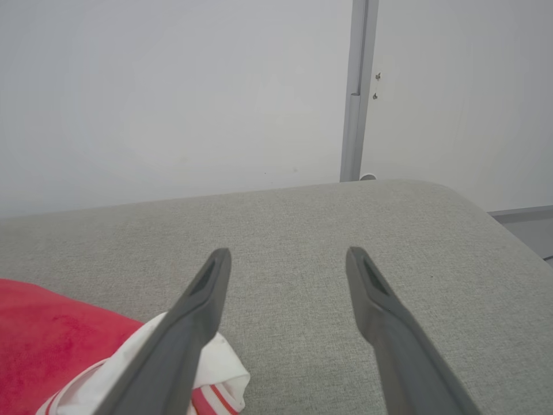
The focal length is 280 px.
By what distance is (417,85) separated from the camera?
579mm

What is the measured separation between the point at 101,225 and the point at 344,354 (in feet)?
1.092

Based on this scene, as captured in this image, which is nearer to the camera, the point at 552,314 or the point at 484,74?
the point at 552,314

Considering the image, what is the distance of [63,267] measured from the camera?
30.3cm

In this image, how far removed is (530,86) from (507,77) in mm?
70

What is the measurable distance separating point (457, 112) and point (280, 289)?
60.7 centimetres

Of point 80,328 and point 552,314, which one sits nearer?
point 80,328

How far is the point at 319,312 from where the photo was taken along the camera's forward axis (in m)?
0.245

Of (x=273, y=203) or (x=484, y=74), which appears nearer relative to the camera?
(x=273, y=203)

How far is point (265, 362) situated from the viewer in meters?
0.212

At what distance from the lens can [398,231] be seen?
0.342 metres

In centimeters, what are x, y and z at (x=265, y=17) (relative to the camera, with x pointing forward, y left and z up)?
(45.5, 1.7, 30.7)

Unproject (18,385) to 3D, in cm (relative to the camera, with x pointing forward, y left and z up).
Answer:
(17.2, 16.2, -11.2)

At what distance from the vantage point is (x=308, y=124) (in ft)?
1.837

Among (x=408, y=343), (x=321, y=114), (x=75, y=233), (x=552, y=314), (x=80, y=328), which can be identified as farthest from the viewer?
(x=321, y=114)

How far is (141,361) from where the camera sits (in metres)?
0.062

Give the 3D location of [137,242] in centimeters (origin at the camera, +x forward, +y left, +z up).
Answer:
(33.3, 16.1, -4.1)

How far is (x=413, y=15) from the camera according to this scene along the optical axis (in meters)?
0.509

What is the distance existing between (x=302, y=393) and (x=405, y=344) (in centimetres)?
16.1

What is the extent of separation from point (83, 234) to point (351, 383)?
0.346 metres

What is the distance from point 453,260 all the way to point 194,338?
30.8cm

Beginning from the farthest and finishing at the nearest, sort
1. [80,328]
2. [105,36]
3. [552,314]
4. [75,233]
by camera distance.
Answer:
[105,36] → [75,233] → [552,314] → [80,328]

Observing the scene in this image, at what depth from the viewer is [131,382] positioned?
58 millimetres
